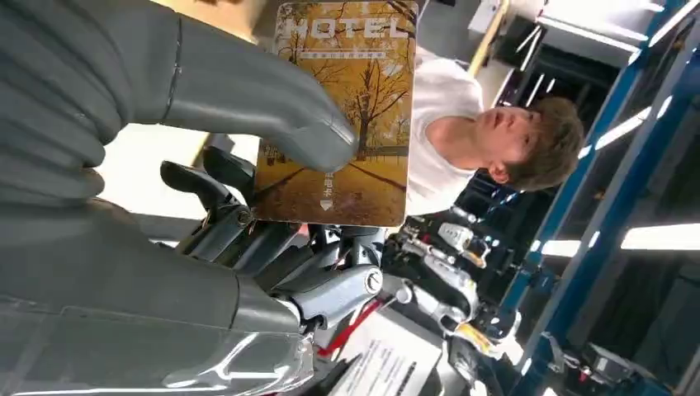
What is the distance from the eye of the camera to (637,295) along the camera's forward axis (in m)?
2.906

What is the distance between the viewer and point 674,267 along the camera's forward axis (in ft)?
8.938

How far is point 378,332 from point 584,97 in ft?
17.087

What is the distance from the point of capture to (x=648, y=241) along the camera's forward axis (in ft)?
9.048

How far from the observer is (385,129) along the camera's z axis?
12.3 centimetres

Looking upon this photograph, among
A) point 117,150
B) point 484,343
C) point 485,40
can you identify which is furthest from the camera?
point 485,40

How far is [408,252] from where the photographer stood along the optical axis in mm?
2240

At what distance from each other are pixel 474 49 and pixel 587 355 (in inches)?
81.72

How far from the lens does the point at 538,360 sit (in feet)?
11.241

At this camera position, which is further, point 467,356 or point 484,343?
point 467,356

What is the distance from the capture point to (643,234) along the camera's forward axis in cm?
286.3

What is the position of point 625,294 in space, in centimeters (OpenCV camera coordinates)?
(235.4, 80.0, 302.7)

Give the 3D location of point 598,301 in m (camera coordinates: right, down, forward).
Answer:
(2.286, 0.931, 3.265)

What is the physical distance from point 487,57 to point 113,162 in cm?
296.3

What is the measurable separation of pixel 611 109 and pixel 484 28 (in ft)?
11.461

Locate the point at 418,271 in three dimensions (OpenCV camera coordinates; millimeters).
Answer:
(393, 403, 2052)

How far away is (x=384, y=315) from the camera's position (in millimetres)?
6428

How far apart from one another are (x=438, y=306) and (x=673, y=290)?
7.052 ft

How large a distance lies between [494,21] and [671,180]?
7.244 ft

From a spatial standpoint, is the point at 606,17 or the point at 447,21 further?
the point at 606,17

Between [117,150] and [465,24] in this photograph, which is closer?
[117,150]

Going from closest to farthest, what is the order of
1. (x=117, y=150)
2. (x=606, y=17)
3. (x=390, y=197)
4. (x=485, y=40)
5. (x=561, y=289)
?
(x=390, y=197) → (x=117, y=150) → (x=485, y=40) → (x=561, y=289) → (x=606, y=17)

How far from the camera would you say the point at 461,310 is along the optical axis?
1.902 m
